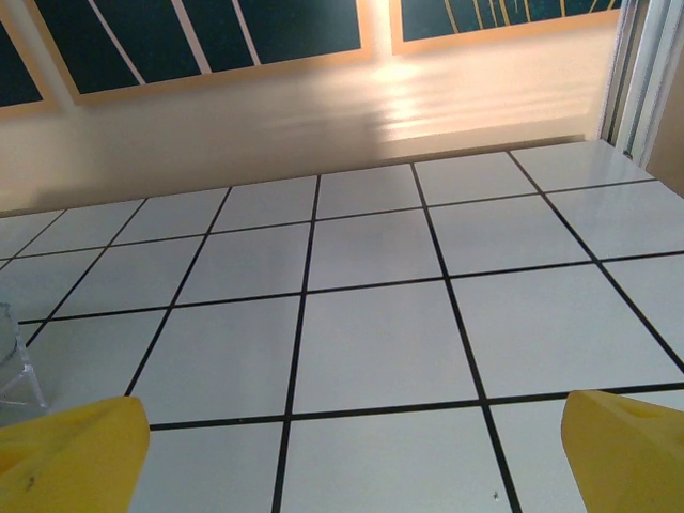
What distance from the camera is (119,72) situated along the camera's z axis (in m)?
0.44

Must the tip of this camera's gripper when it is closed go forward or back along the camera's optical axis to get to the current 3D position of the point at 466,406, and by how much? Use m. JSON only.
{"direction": "forward", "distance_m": 0.116}

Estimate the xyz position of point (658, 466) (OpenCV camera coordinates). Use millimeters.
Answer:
(49, 32, 65)

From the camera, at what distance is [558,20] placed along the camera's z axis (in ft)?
1.34

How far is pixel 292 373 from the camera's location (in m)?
0.24

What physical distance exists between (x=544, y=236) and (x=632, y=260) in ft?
0.19

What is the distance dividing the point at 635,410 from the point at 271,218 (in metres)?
0.35

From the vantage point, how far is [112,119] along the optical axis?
0.47 metres

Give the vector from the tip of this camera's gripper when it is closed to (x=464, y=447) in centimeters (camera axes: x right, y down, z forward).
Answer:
(5.4, 5.1, 9.9)

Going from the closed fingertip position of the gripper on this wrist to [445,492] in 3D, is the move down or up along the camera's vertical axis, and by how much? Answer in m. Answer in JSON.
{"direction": "down", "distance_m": 0.064}

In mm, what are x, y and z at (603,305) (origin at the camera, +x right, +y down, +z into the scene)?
(155, 26, 249)

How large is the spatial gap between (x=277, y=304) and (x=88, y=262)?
0.21 meters

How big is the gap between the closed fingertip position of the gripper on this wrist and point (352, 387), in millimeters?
139

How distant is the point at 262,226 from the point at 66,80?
0.920ft

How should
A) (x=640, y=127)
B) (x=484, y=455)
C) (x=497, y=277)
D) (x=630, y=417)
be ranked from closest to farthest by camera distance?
(x=630, y=417), (x=484, y=455), (x=497, y=277), (x=640, y=127)

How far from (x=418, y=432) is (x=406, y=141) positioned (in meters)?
0.35

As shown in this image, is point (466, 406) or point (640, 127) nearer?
point (466, 406)

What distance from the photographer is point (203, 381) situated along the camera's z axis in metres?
0.25

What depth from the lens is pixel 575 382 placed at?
211 mm

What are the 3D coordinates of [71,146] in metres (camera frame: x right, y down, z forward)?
(-0.313, -0.132, 0.484)

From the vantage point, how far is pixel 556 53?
0.42 m

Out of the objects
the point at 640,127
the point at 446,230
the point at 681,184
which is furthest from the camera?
the point at 640,127

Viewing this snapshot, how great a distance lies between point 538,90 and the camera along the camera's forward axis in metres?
0.44

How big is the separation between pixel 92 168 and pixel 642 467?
0.57 m

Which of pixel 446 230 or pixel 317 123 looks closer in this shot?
pixel 446 230

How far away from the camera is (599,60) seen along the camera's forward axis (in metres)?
0.43

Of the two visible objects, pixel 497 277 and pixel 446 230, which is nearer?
pixel 497 277
